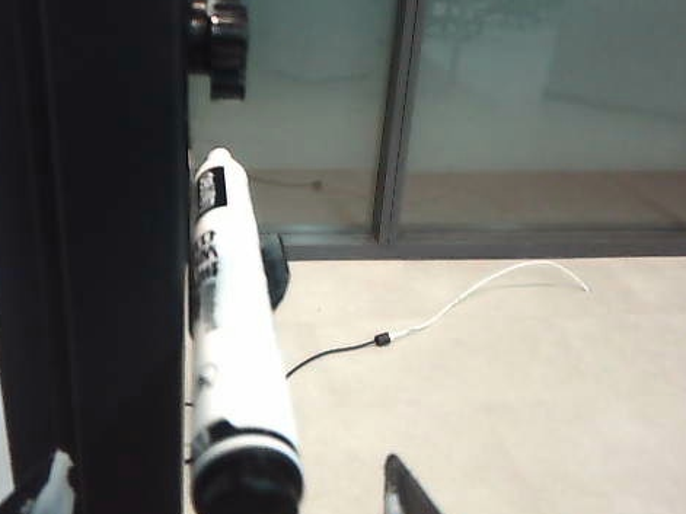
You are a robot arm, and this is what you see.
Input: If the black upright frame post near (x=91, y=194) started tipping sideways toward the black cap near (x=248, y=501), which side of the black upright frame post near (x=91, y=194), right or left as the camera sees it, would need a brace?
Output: Right.
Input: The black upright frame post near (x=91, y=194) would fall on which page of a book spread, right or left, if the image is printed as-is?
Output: Left.
